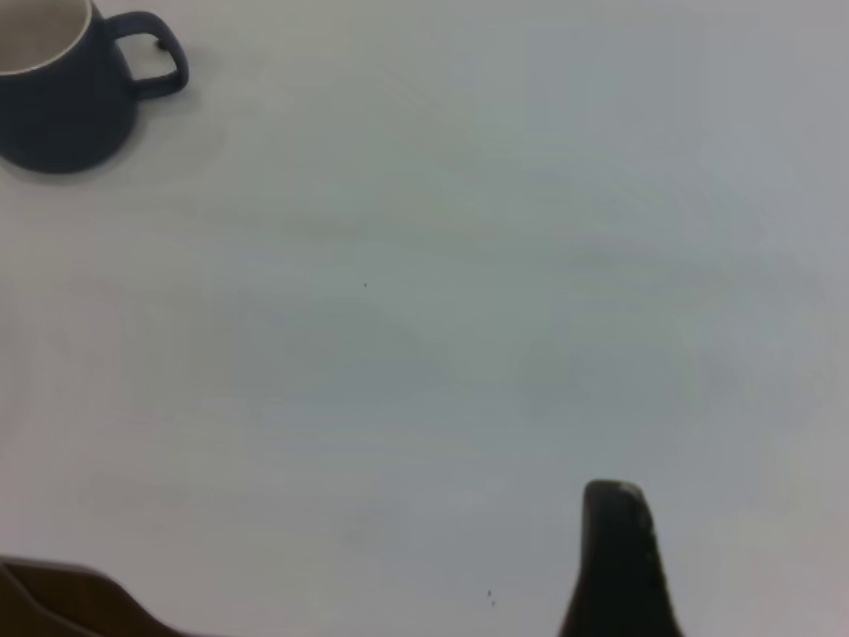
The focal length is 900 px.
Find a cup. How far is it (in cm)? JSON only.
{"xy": [60, 80], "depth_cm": 49.0}
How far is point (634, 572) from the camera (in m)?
0.100
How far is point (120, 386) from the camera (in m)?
0.490
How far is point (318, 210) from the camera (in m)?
0.550
